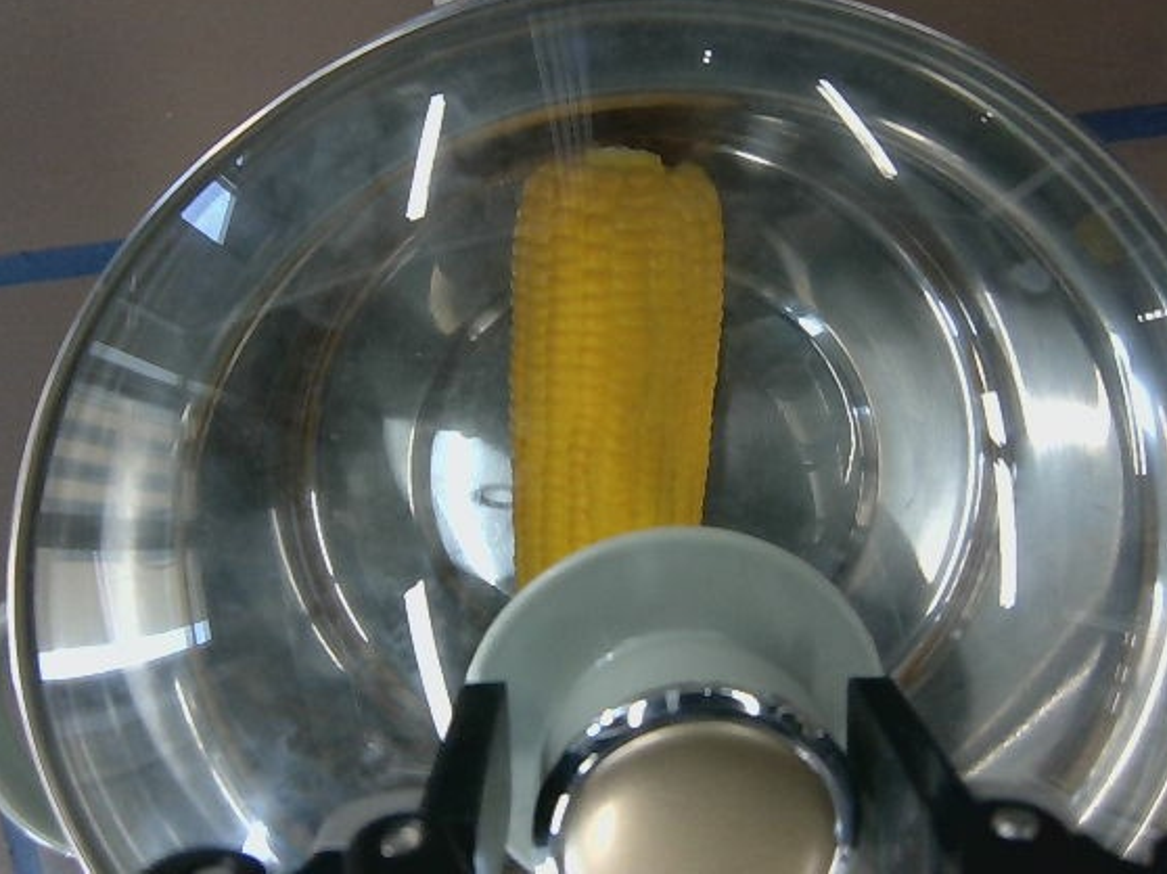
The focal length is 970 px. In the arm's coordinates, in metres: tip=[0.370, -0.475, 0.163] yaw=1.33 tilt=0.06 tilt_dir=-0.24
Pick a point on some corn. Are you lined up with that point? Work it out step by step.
Corn: at (620, 235)
Spot straight below the gripper: (676, 728)
Error right in the picture ≈ -0.007 m
Error up in the picture ≈ 0.080 m
Picture right, in the arm's axes = (cos(yaw), sin(yaw)) = (cos(1.33), sin(1.33)) = (0.238, 0.971)
Picture up, in the arm's axes = (-sin(yaw), cos(yaw)) = (-0.971, 0.238)
Move = error right × picture right + error up × picture up = -0.007 × (0.238, 0.971) + 0.080 × (-0.971, 0.238) = (-0.079, 0.012) m
Goal = tip + move = (0.370, -0.475) + (-0.079, 0.012) = (0.291, -0.463) m
Length of the move = √((-0.079)² + 0.012²) = 0.080 m
Lined up (within 0.02 m)? 0.080 ≥ 0.02, so no
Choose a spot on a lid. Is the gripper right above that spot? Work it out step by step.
Lid: at (986, 412)
Spot straight below the gripper: (676, 728)
Error right in the picture ≈ 0.091 m
Error up in the picture ≈ 0.031 m
Picture right, in the arm's axes = (cos(yaw), sin(yaw)) = (cos(1.33), sin(1.33)) = (0.238, 0.971)
Picture up, in the arm's axes = (-sin(yaw), cos(yaw)) = (-0.971, 0.238)
Move = error right × picture right + error up × picture up = 0.091 × (0.238, 0.971) + 0.031 × (-0.971, 0.238) = (-0.008, 0.096) m
Goal = tip + move = (0.370, -0.475) + (-0.008, 0.096) = (0.362, -0.379) m
Length of the move = √((-0.008)² + 0.096²) = 0.096 m
Lined up (within 0.02 m)? 0.096 ≥ 0.02, so no
